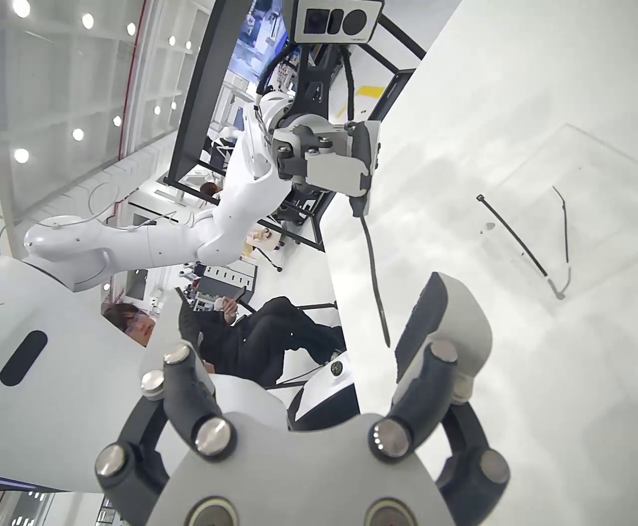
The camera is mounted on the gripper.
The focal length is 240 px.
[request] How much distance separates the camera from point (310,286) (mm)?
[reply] 1414
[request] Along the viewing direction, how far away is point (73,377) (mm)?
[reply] 288
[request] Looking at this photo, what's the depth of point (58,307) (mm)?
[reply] 309
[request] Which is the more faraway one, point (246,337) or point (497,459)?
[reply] point (246,337)
